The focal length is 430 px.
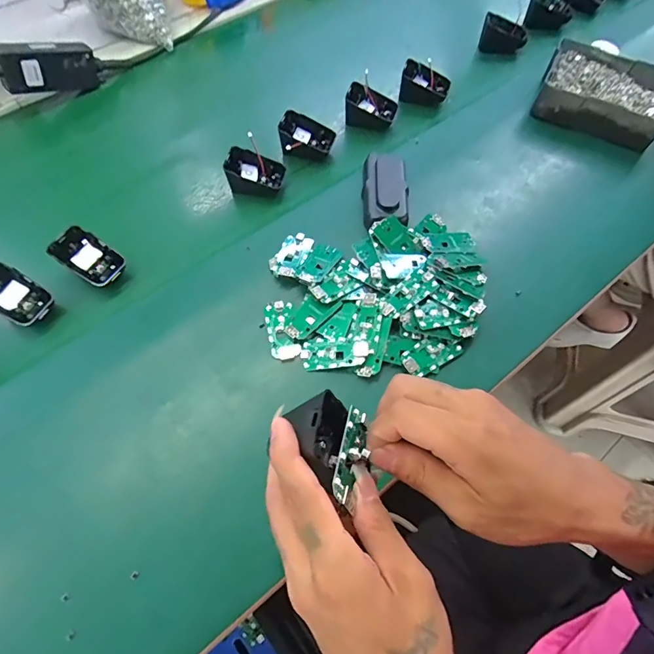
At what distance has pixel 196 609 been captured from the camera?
32.4 centimetres

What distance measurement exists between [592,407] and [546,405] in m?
0.132

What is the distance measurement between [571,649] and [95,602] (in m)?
0.420

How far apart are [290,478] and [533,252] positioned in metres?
0.421

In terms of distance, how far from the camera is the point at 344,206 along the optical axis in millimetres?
526

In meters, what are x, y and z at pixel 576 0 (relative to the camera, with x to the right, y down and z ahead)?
(0.420, -0.548, 0.725)

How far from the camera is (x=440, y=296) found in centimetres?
43.3

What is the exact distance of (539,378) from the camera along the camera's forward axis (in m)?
1.141

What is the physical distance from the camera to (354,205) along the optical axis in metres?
0.520

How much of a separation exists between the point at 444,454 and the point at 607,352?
100.3cm

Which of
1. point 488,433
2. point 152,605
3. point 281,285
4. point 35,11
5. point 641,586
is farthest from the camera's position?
point 35,11

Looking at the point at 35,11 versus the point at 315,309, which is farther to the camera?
the point at 35,11

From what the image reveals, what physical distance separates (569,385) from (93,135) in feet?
3.708

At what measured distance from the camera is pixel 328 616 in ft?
0.623

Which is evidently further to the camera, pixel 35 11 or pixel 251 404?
pixel 35 11

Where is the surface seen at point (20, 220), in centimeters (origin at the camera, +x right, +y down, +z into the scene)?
(-43.5, -15.0, 61.4)

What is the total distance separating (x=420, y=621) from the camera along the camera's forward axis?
0.638ft

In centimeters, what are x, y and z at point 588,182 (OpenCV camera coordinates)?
(33.2, -18.3, 54.2)

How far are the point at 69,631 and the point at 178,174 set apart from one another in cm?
59.2

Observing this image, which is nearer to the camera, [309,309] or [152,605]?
[152,605]

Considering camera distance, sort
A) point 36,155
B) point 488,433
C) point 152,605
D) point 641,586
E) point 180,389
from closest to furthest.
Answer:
point 488,433 → point 641,586 → point 152,605 → point 180,389 → point 36,155

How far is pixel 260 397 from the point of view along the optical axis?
403mm

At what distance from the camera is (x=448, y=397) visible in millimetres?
237
